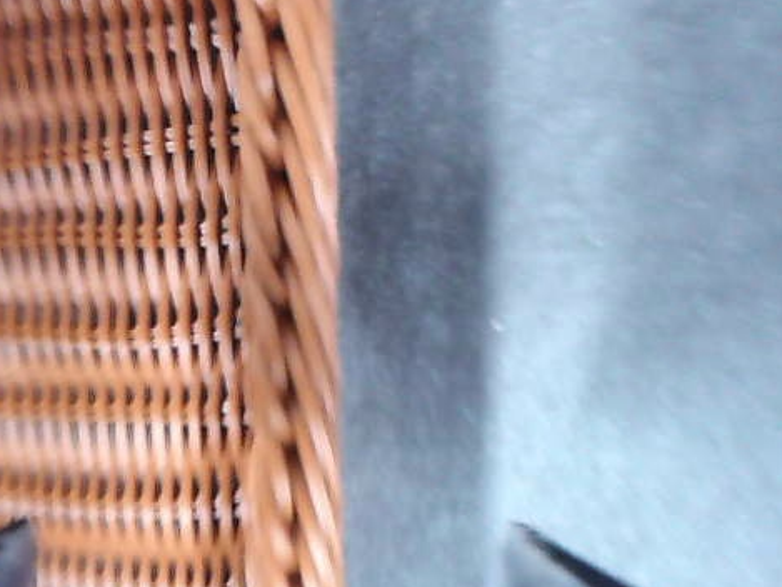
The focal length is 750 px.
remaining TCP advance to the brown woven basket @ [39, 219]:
0.078 m
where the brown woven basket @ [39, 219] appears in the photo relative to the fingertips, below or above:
above
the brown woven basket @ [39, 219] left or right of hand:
left
